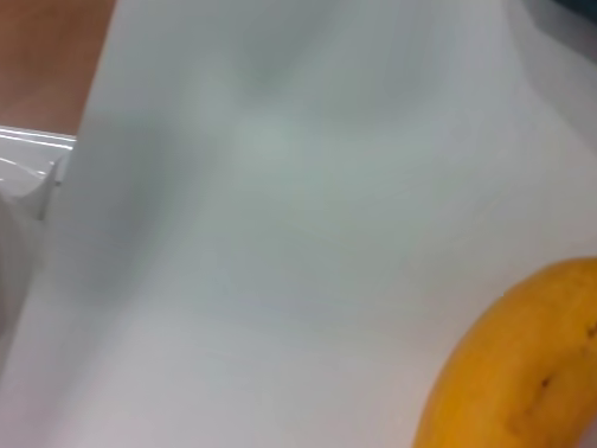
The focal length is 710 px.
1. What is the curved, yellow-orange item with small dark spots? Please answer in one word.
Banana
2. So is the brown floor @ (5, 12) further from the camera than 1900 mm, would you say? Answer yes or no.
No
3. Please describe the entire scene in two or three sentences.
A smooth, pale grey-white surface fills most of the view, with a yellow-orange fruit bearing small dark spots at the lower right. A brown area is visible in the upper left corner, with a clear or whitish object below it at the left edge. A small part of a dark object appears in the upper right corner.
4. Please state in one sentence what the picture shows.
The picture shows part of a ripe banana resting on a plain, pale surface, with other objects only partly visible at the edges.
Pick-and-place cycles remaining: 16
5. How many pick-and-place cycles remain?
There are 16 pick-and-place cycles remaining.
